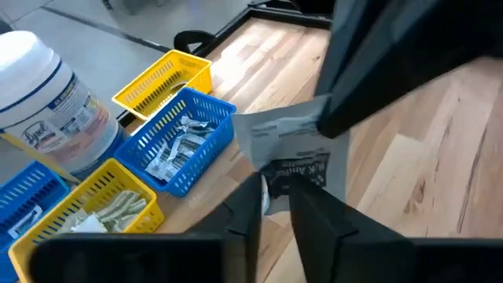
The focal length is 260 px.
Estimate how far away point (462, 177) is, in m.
0.292
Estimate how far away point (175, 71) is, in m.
0.509
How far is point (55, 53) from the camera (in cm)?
29.0
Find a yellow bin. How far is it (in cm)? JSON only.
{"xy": [181, 67], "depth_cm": 51.2}
